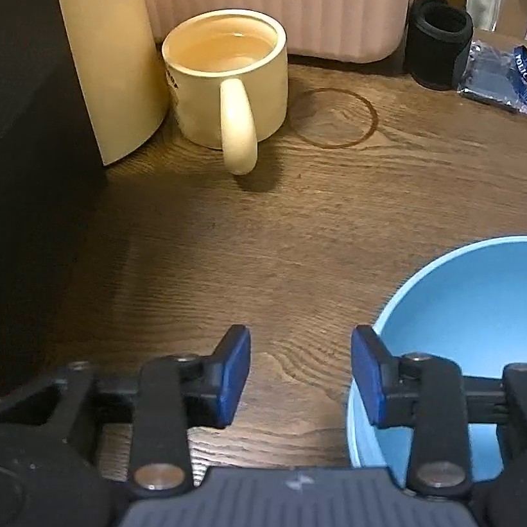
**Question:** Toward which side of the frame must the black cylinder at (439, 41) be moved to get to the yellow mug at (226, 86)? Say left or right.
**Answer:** left

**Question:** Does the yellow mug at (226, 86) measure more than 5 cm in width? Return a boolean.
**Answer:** true

